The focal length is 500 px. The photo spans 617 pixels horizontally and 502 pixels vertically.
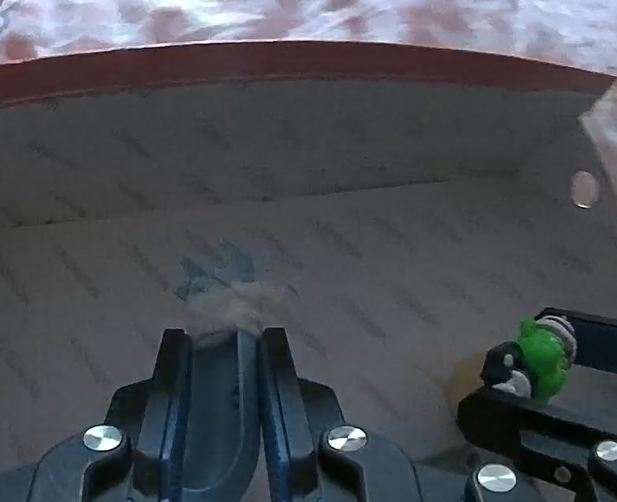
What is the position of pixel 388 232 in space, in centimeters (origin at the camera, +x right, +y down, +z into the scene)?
(3.6, -0.8, 21.8)

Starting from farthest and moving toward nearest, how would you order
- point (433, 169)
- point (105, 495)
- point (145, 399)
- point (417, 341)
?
point (433, 169) > point (417, 341) > point (145, 399) > point (105, 495)

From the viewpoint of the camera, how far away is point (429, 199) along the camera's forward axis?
0.233m

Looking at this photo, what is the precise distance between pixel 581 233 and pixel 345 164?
0.417 feet

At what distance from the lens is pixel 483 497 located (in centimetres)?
7.0

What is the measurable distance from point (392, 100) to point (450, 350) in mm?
107

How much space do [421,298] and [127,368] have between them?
0.123 metres

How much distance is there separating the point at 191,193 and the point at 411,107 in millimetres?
89

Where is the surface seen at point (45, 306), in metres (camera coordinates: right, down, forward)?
(-0.095, 0.022, 0.162)

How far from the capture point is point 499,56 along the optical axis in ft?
0.500

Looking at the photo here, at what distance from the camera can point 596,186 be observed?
207 mm

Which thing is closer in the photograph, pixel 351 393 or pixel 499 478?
pixel 499 478

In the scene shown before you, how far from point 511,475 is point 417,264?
14.7cm

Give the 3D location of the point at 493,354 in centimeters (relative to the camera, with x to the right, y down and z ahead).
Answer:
(5.5, 3.0, 13.7)

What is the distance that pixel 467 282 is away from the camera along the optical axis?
221 millimetres

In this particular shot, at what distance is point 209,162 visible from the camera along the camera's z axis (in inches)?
6.67

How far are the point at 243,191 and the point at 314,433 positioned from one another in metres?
0.127

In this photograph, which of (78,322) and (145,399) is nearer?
(145,399)

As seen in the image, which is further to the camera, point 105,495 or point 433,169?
point 433,169

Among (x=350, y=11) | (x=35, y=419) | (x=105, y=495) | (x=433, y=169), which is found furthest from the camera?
(x=350, y=11)

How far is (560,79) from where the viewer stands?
17.2cm

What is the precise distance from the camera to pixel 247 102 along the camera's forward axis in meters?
0.143

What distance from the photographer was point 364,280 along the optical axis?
205mm
